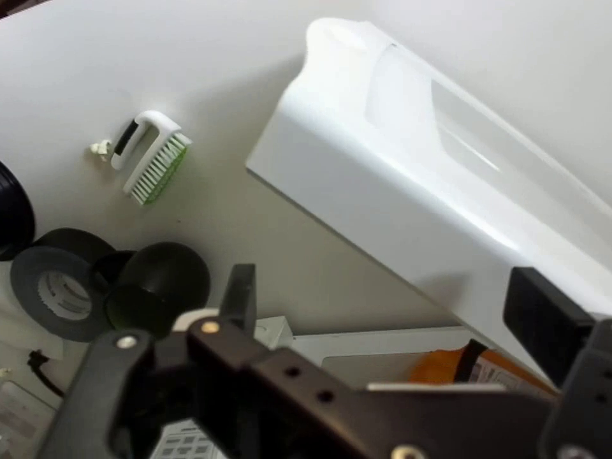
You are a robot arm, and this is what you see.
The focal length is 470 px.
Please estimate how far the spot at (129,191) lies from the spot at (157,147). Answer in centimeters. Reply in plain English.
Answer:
Around 6.6 cm, point to point.
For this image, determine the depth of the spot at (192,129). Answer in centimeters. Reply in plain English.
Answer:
49.5 cm.
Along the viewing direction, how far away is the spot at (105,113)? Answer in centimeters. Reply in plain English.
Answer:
Somewhere near 50.7 cm.
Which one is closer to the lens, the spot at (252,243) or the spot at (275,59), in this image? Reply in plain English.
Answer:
The spot at (275,59) is nearer the lens.
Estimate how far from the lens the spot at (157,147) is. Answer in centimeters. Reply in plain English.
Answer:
Somewhere near 48.5 cm.
